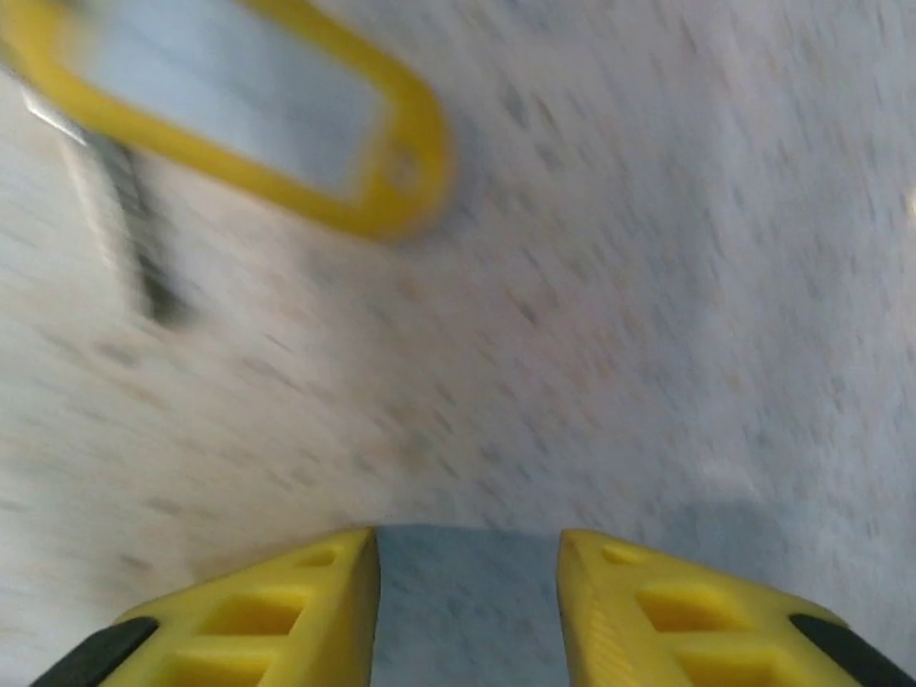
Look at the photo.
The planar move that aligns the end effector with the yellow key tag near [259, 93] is 2.4 centimeters to the left and 7.0 centimeters up.
